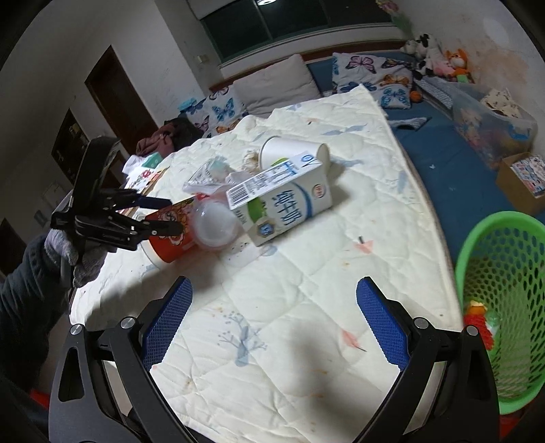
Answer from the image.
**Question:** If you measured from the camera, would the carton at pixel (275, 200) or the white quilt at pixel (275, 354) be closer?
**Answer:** The white quilt, by the look of it.

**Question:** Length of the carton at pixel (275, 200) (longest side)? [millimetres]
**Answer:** Roughly 104 mm.

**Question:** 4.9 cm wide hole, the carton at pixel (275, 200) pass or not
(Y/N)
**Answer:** N

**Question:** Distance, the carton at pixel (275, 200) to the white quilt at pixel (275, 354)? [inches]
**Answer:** Around 6 in.

